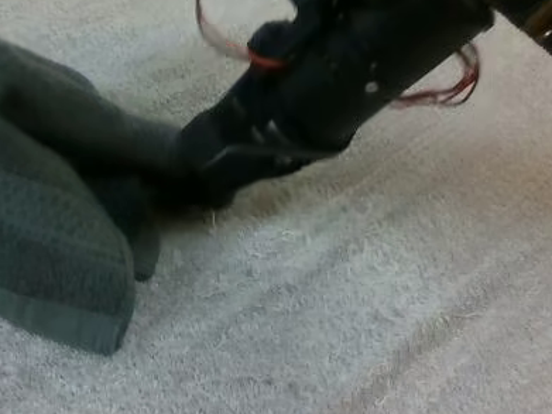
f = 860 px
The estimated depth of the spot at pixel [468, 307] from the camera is four hundred forty-five millimetres.
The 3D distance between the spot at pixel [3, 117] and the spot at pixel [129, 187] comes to sixty-seven millimetres.
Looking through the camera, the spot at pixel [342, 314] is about four hundred seventeen millimetres away.
